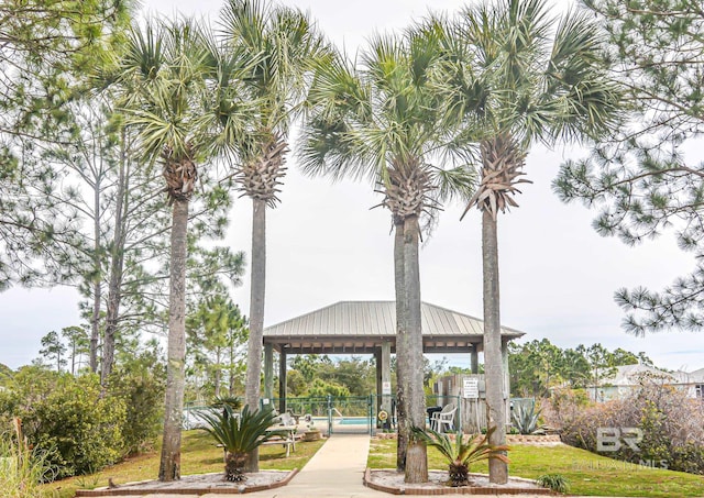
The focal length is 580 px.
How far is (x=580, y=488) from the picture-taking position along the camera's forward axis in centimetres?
865

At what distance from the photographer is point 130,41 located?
900 centimetres

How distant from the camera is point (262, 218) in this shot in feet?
34.9

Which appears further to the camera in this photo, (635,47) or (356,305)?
(356,305)

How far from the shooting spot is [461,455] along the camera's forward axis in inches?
340

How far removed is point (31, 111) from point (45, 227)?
1.90 m

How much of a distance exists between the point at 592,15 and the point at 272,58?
5217mm

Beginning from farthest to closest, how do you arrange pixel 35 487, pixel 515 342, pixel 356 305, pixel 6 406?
1. pixel 515 342
2. pixel 356 305
3. pixel 6 406
4. pixel 35 487

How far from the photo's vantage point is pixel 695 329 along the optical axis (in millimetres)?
9031

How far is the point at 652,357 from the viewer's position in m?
45.6

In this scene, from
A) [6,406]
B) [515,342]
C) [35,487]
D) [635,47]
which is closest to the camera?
[35,487]

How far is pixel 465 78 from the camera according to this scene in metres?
8.73

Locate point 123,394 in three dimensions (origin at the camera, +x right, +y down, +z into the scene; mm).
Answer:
(-5566, 3541, 14086)

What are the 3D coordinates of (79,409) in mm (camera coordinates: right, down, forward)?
(-5303, 3128, 11250)

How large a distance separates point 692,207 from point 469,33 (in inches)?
180

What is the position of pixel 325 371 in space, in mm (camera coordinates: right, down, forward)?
(-1880, 8515, 40281)

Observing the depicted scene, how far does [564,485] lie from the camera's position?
26.6ft

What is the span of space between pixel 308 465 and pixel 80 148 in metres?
6.98

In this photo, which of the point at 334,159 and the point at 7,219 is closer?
the point at 7,219

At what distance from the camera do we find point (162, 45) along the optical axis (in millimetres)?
9484

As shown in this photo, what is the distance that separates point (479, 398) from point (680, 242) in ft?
28.1

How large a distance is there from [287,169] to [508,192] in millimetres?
4083

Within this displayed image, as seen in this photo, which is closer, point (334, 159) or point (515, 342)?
point (334, 159)
